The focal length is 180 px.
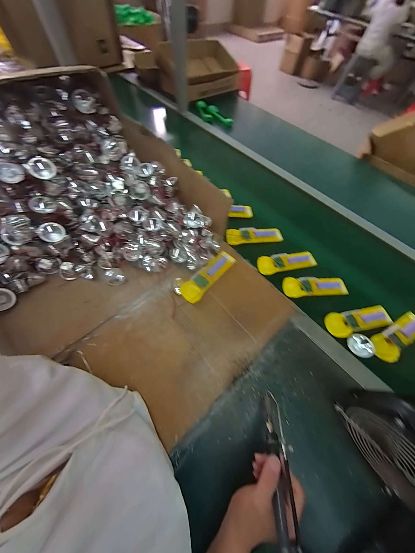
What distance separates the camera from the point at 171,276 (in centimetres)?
45.0

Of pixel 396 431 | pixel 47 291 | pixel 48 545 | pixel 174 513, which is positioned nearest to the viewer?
pixel 48 545

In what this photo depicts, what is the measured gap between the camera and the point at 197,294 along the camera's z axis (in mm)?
419

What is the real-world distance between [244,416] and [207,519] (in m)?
0.14

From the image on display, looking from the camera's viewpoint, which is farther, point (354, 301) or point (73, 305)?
point (354, 301)

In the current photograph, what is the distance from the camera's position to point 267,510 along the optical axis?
0.801 ft

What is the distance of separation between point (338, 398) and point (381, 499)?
132mm

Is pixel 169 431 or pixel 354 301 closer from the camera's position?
pixel 169 431

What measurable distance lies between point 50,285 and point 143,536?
1.357 ft

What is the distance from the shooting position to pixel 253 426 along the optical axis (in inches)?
13.38

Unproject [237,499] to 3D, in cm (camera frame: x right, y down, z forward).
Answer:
(4.5, 33.3, 27.5)

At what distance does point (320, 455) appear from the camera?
326 mm

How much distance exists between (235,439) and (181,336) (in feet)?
0.66

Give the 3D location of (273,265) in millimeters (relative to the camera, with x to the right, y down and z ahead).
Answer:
(173, -30, 480)

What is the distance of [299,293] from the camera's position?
0.45 meters

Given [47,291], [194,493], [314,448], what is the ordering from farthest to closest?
[47,291] > [314,448] > [194,493]

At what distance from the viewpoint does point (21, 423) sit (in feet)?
0.60

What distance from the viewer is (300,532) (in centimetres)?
28.0

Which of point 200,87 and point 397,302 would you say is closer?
point 397,302

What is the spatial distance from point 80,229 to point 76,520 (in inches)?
17.87

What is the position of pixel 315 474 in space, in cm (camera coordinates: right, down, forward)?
(18.5, 33.9, 31.5)

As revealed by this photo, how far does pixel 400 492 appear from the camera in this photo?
267mm

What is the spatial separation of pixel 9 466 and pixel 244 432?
31.8 cm
